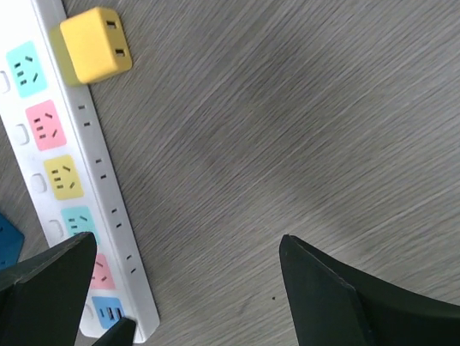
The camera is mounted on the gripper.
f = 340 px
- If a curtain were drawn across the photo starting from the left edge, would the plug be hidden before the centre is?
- Yes.
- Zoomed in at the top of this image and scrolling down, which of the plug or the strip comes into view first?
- The plug.
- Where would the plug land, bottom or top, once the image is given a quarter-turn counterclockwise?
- Bottom.
